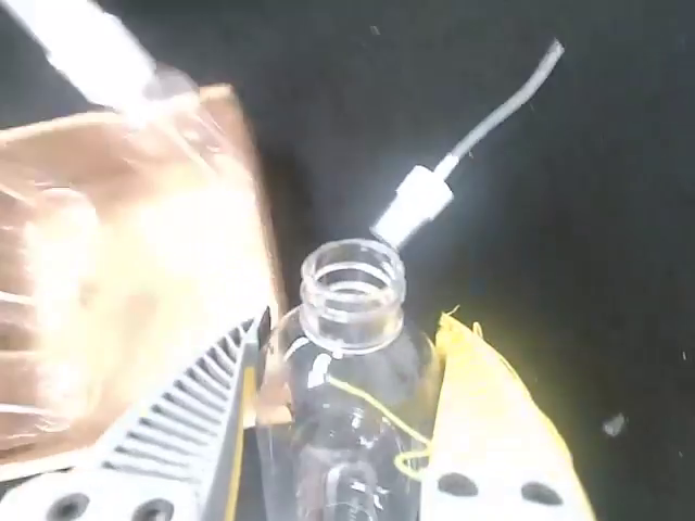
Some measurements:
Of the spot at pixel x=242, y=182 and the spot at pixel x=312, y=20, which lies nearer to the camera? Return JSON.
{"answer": "spot at pixel x=242, y=182"}
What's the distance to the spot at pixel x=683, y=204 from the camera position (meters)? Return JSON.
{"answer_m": 0.275}
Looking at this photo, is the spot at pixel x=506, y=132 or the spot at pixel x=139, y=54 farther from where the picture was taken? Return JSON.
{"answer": "spot at pixel x=506, y=132"}
